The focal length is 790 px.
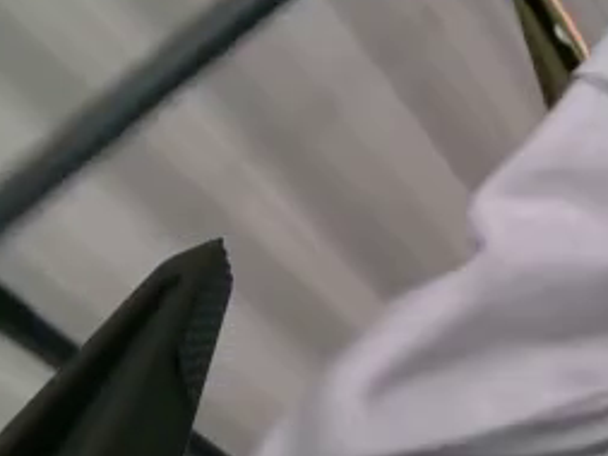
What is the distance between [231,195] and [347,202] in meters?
0.178

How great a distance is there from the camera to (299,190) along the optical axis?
1202mm

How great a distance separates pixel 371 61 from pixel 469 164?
9.72 inches

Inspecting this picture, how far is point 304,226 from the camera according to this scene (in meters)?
1.229

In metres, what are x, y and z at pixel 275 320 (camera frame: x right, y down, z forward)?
(-0.041, 0.151, 1.283)

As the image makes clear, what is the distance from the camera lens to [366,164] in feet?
3.986

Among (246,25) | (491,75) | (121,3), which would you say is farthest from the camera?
(491,75)

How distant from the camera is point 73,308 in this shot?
3.813ft

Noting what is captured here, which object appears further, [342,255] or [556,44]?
[342,255]

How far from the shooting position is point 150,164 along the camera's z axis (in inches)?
44.08

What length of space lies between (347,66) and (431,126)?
0.172 meters

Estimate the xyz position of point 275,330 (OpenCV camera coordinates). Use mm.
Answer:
(-41, 168, 1289)

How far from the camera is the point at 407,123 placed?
120.8cm

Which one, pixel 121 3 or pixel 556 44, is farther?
pixel 121 3

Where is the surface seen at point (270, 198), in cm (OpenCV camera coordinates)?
(-4.3, -4.3, 119.4)

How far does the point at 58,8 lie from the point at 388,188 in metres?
0.521

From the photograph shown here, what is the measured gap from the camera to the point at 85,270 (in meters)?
1.155

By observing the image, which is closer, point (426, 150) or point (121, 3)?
point (121, 3)

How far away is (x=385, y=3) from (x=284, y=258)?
1.350 ft

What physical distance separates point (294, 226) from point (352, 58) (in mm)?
268

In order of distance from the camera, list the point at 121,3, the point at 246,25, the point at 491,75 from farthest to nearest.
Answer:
the point at 491,75, the point at 121,3, the point at 246,25

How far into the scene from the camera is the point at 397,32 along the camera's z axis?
113.9 cm

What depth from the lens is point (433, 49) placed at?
116.9 cm
